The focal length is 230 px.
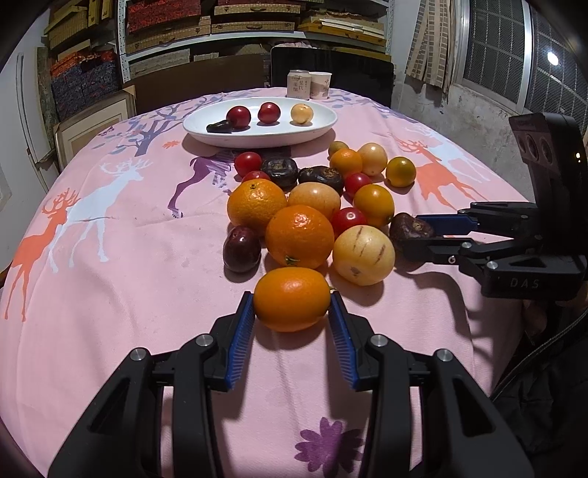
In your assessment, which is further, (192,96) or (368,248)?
(192,96)

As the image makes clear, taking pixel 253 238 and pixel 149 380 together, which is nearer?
pixel 149 380

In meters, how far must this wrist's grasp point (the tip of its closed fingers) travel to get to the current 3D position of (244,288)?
0.04

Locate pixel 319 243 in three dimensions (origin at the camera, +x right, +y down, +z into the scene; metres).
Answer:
(0.018, 0.001, 0.136)

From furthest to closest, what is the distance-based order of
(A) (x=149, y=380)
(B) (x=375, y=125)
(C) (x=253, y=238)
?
(B) (x=375, y=125) → (C) (x=253, y=238) → (A) (x=149, y=380)

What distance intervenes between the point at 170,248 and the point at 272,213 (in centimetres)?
9.0

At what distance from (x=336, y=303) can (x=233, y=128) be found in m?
0.33

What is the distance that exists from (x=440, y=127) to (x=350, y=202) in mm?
1633

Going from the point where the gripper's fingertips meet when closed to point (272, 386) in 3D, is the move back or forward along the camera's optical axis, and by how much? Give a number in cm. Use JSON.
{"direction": "back", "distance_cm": 3.0}

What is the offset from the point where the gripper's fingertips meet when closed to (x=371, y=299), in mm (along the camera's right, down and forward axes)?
(54, 3, 11)

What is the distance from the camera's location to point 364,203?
6.86 inches

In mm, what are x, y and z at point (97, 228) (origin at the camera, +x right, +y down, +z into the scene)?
(-208, -15, 177)

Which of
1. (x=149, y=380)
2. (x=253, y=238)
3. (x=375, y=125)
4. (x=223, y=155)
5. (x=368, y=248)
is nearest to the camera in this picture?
(x=149, y=380)

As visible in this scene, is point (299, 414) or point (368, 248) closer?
point (299, 414)

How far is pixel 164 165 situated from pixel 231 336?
0.28m

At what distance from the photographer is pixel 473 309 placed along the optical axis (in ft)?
0.41

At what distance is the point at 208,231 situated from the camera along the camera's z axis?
0.18 metres

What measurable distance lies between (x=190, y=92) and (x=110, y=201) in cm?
126.9

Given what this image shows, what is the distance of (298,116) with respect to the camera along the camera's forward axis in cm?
34.3

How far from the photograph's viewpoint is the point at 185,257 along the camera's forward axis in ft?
0.54

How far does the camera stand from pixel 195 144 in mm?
307

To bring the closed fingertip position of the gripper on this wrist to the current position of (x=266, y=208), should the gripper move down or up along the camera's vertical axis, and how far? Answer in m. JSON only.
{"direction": "up", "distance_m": 0.059}

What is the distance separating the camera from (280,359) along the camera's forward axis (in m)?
0.11

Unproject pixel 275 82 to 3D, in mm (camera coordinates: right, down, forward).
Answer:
(-96, -986, 1143)

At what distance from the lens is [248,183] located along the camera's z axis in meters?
0.17

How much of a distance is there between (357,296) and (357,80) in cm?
171.7

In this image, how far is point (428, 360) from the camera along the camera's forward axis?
0.07 metres
